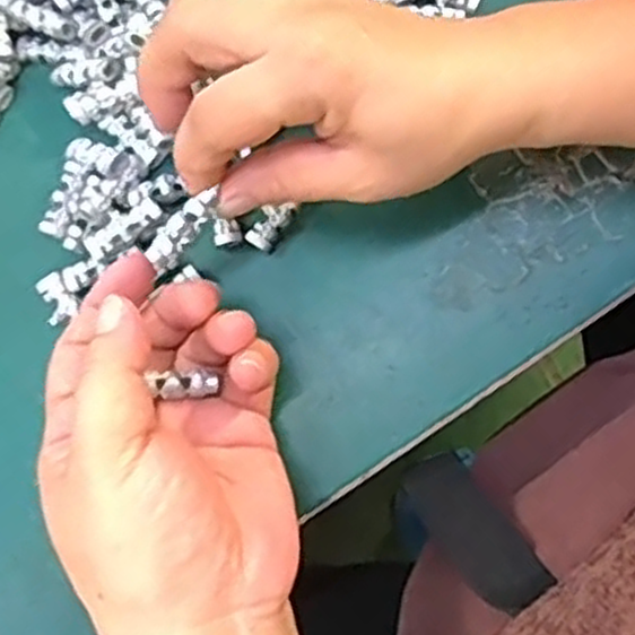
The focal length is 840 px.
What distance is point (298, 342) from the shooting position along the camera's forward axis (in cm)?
33.0

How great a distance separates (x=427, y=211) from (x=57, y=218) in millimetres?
144

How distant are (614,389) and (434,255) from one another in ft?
0.39

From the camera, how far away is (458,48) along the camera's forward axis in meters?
0.27

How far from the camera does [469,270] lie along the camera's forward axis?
0.32 metres

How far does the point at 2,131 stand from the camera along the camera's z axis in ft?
1.18

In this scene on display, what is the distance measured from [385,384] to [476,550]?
7.1 cm

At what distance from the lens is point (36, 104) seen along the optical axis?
35.9 cm

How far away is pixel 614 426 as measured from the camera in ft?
1.13

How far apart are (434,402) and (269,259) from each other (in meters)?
0.08

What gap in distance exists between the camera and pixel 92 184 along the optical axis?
0.34 meters

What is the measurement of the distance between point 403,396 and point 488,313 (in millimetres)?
45

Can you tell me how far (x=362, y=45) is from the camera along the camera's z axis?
247mm

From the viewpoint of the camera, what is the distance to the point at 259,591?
0.27 metres

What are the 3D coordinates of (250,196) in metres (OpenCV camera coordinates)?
(-0.022, -0.042, 0.288)

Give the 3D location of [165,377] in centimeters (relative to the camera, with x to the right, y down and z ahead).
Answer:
(-5.0, 1.9, 30.4)

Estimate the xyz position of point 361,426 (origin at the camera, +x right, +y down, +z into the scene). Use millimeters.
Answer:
(18, 39, 322)
